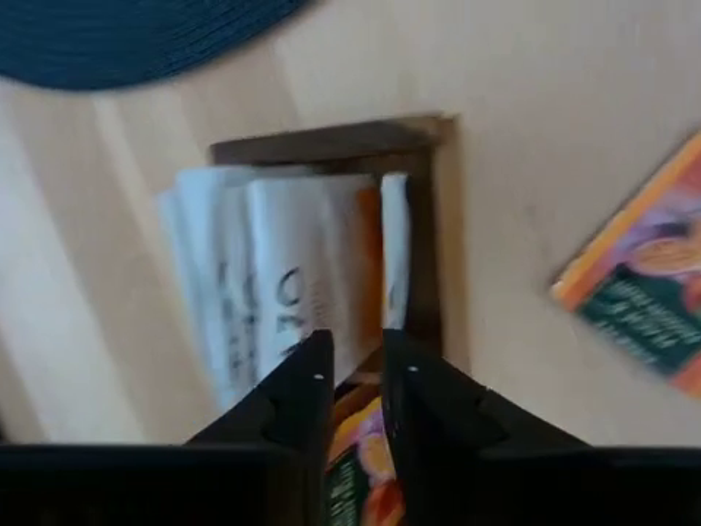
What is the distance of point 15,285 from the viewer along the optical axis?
0.792ft

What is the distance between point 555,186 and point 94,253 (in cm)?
21.1

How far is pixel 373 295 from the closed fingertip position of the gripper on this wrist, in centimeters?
4.7

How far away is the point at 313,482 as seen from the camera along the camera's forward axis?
53mm

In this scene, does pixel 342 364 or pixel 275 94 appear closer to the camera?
pixel 342 364

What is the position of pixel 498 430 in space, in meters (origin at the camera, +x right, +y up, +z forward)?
(0.019, -0.022, 0.063)

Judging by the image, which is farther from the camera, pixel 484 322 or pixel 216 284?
pixel 484 322

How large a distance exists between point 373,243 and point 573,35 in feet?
0.338

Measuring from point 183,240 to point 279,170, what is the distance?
33mm

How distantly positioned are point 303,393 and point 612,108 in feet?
0.526

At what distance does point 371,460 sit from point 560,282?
9.7cm

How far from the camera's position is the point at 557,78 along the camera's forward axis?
0.572 feet

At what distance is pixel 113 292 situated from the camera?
0.230m

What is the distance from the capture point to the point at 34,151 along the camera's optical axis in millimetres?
223

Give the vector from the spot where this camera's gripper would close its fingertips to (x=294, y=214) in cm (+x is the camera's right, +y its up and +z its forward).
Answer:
(-1.7, 3.3, 1.5)

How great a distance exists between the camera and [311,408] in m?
0.066

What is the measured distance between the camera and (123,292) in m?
0.229

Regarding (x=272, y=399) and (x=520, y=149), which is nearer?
(x=272, y=399)

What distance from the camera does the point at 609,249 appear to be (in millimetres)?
180

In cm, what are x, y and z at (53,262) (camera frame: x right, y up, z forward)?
(-15.4, 0.0, 23.4)

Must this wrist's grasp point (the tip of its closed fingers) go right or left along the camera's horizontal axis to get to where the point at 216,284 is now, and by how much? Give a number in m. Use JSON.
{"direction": "left", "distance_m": 0.037}

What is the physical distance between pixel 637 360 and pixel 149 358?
0.216 metres

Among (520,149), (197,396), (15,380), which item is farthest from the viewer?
(15,380)

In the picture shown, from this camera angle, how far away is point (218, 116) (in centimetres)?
20.2

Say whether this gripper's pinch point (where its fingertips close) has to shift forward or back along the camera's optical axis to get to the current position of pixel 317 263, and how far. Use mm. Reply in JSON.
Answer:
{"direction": "forward", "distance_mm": 23}

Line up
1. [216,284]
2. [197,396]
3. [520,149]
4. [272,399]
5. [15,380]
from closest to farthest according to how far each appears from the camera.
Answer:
[272,399], [216,284], [520,149], [197,396], [15,380]

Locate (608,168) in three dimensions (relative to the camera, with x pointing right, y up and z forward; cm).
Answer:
(9.2, 3.4, 17.7)
